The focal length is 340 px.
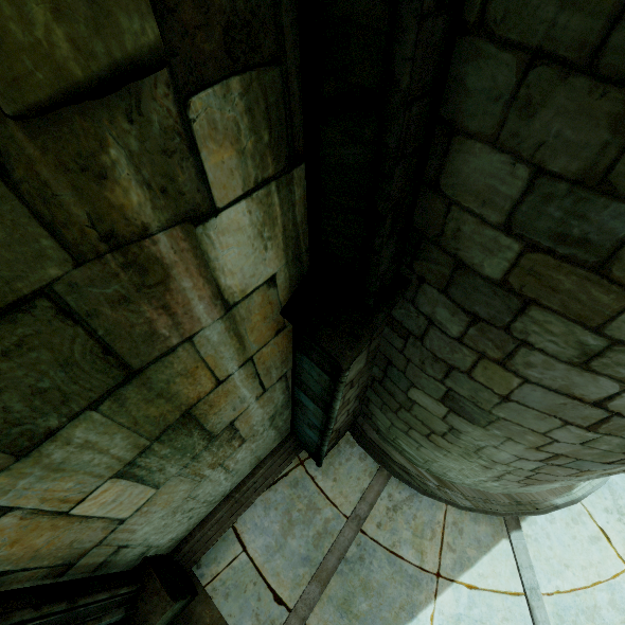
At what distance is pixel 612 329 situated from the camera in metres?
1.85

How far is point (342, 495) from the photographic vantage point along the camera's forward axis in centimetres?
571

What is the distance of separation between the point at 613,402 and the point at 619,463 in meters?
1.53

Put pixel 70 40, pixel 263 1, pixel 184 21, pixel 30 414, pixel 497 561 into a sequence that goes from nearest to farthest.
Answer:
1. pixel 70 40
2. pixel 184 21
3. pixel 263 1
4. pixel 30 414
5. pixel 497 561

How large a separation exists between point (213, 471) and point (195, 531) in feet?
5.31

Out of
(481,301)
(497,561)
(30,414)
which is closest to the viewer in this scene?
(30,414)

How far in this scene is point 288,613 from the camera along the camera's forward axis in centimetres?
490

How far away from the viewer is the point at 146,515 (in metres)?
3.79

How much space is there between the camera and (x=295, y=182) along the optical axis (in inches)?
92.1

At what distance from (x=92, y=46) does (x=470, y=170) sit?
1.75 metres

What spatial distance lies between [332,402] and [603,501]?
533 centimetres

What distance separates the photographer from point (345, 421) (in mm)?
5420

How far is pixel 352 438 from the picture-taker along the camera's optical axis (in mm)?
6213

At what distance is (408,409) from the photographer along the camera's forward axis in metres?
4.34

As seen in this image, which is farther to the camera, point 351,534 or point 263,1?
point 351,534

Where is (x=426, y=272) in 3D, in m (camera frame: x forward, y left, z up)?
(2.60, -0.88, 0.31)

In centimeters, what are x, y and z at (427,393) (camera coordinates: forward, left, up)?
(372, -128, -90)

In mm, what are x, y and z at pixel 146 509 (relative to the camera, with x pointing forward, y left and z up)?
(3699, 1778, -2116)

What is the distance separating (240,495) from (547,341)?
5.21 meters

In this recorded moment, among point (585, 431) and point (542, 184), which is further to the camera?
point (585, 431)

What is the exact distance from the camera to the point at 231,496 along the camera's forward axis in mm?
5554

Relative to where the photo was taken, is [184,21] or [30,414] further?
[30,414]

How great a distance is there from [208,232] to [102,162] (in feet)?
2.23
